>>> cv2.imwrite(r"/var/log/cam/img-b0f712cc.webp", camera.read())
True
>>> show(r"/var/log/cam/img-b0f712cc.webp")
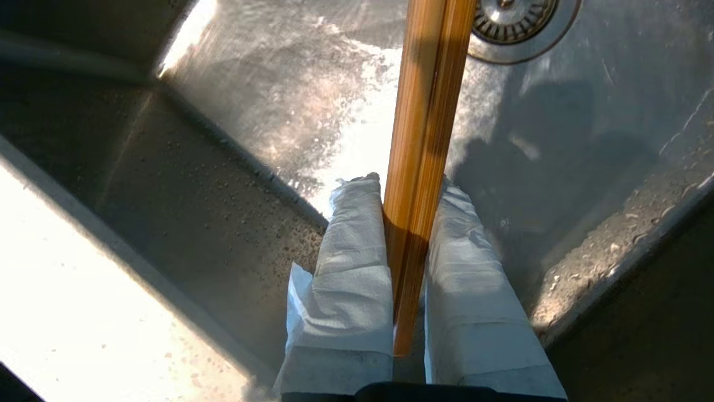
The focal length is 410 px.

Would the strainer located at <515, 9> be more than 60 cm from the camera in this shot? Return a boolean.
False

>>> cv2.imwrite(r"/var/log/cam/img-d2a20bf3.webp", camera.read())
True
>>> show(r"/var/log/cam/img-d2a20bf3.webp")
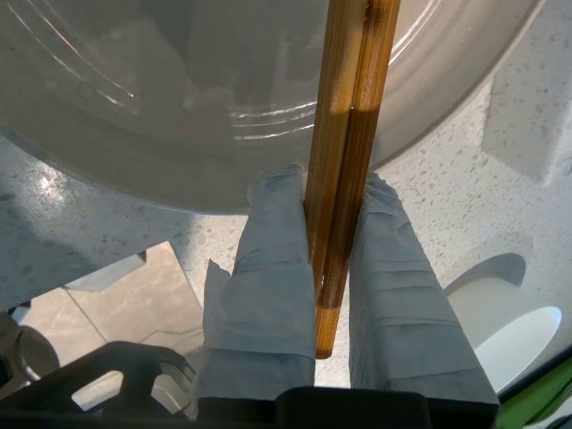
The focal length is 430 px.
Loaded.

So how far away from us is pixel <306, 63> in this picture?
15.7 cm.

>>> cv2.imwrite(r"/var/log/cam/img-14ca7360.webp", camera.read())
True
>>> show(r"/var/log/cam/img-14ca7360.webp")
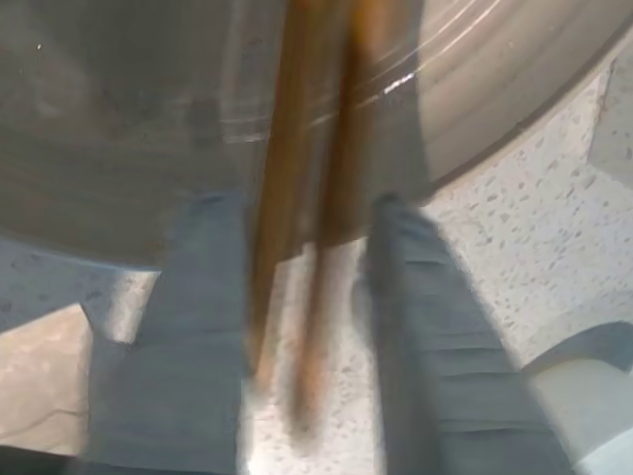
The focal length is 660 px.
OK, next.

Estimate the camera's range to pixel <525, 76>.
15.8 cm.

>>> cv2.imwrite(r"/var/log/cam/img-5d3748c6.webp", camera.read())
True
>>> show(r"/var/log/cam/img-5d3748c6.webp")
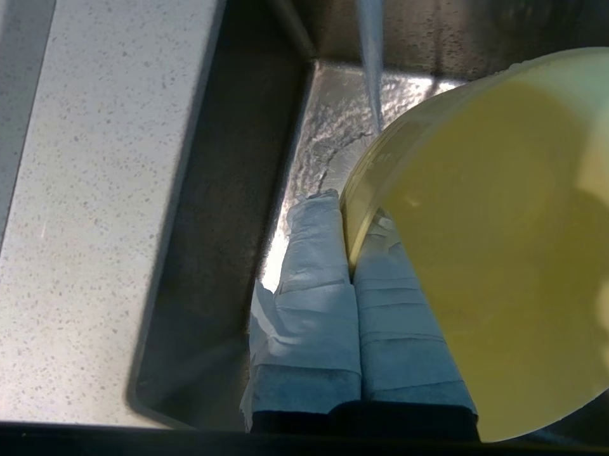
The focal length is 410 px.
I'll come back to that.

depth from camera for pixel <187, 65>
32.5 cm.

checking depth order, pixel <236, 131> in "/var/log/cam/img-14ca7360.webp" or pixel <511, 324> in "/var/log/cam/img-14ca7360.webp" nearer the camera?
Pixel <236, 131> in "/var/log/cam/img-14ca7360.webp".

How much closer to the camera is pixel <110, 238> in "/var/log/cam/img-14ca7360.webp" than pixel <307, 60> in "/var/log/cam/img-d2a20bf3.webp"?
2.7 cm.

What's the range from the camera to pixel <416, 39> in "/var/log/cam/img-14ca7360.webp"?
15.5 cm.

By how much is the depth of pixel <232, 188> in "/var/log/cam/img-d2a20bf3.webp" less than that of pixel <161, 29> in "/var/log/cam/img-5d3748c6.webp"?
17.8 cm.

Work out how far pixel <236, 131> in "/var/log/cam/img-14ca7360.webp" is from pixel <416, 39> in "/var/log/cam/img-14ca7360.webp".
4.6 cm.

